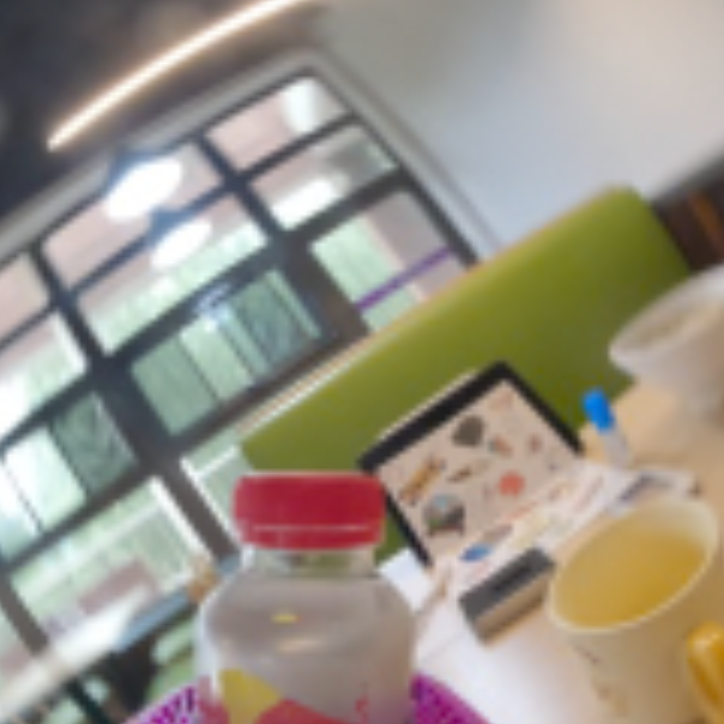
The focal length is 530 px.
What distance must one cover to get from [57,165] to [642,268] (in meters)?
3.224

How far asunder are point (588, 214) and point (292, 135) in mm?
2509

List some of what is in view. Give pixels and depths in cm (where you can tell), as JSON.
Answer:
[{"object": "white cup", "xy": [696, 358], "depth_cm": 46.4}, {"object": "green sofa", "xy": [533, 310], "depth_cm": 133.2}, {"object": "clear plastic bottle", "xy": [304, 702]}, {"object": "yellow mug", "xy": [642, 594], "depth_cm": 24.2}]

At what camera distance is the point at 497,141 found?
8.684 ft

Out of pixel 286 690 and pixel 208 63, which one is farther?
pixel 208 63

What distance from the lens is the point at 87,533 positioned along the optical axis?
99.80 inches

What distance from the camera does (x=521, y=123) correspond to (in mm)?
2351

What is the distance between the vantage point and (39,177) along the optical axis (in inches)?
108.61

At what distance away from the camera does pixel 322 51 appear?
3477 mm

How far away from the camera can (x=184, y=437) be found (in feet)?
9.207

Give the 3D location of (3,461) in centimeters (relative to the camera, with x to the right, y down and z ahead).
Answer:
(-205.6, 48.6, 248.8)

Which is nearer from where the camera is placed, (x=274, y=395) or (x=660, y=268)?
(x=660, y=268)

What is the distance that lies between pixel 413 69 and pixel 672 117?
1.775 metres

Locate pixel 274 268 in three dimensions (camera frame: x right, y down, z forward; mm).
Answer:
(-517, -584, 3165)

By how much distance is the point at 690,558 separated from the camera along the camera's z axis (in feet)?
0.720

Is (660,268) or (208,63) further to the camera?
(208,63)

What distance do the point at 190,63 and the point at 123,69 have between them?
0.504m

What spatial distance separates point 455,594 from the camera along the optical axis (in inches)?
18.70
